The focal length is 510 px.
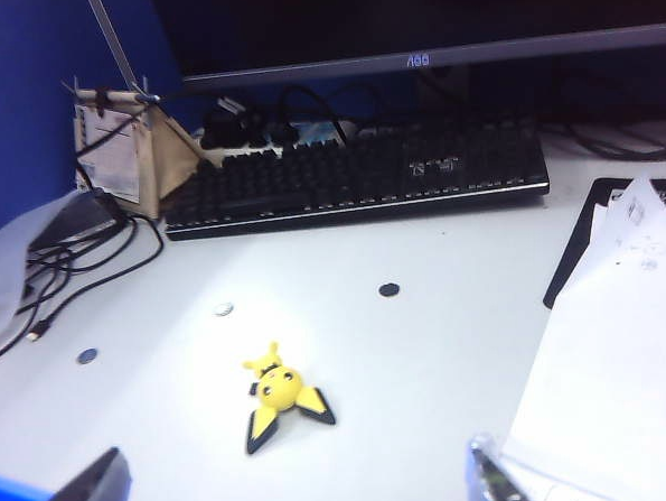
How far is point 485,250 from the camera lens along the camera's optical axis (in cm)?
47.2

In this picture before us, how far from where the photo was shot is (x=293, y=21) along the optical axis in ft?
1.788

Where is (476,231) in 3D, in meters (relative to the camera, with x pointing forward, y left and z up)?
(0.499, -0.141, 0.019)

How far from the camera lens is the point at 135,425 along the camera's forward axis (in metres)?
0.399

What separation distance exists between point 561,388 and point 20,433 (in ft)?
1.379

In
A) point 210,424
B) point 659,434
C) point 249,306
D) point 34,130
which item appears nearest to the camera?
point 659,434

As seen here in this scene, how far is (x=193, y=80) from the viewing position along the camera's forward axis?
0.634 meters

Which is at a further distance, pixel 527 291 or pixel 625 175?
pixel 625 175

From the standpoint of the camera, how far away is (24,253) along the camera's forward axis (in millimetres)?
569

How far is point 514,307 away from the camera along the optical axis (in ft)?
1.331

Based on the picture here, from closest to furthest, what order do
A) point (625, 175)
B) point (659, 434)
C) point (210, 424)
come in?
point (659, 434) < point (210, 424) < point (625, 175)

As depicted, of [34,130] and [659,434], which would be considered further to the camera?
[34,130]

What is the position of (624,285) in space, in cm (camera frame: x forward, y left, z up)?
(39.6, -22.8, -2.7)

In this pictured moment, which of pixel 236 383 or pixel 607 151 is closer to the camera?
pixel 236 383

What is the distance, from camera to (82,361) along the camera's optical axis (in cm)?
47.6

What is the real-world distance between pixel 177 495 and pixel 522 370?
250 mm

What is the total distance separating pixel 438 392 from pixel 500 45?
1.089 ft

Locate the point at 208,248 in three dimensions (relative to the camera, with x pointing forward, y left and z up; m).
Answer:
(0.590, 0.143, 0.003)

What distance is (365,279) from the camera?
47.9 cm

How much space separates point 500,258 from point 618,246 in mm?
94

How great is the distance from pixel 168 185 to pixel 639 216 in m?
0.529

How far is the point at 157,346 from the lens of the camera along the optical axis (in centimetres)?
47.0

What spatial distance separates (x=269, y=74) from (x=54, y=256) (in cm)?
34.9
